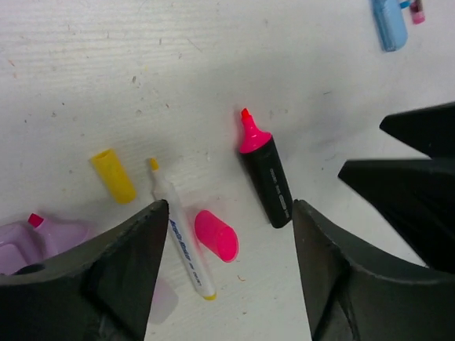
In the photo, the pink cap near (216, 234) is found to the left of the gripper.
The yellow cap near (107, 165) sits 16.7 cm from the camera.
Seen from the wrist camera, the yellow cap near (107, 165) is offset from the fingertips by 7.0 cm to the left.
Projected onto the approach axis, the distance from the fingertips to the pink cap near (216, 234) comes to 0.9 cm.
